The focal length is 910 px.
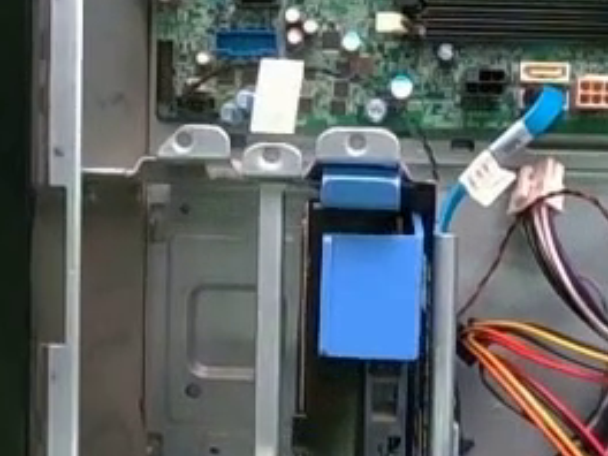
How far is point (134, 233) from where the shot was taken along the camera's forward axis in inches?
12.96

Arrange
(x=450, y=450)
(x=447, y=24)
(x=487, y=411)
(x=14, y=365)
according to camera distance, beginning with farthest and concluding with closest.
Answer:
(x=487, y=411)
(x=447, y=24)
(x=450, y=450)
(x=14, y=365)

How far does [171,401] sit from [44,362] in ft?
0.56

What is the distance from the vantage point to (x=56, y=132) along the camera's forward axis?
0.600 ft

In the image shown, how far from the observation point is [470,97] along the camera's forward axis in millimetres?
319

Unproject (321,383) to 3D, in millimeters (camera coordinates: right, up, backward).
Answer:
(4, -33, -195)

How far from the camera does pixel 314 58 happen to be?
1.072 ft

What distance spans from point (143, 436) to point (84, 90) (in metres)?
0.18

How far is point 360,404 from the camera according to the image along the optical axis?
195 mm

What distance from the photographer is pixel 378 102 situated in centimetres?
32.3

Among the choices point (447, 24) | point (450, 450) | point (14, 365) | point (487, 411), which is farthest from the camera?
point (487, 411)

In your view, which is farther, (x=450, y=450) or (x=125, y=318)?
(x=125, y=318)

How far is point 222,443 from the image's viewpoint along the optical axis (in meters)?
0.35

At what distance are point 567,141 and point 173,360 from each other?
0.17 metres

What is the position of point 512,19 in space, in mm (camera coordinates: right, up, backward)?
(73, 73, -317)

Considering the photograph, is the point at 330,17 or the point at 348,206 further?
the point at 330,17

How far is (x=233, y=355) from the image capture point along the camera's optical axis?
0.35m

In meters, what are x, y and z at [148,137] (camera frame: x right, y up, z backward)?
(-0.056, 0.033, -0.334)

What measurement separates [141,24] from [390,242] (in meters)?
0.17

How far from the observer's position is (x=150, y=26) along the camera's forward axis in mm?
331

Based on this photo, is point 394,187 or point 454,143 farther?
point 454,143

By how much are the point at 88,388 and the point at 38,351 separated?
87mm

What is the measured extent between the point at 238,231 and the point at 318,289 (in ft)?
0.51
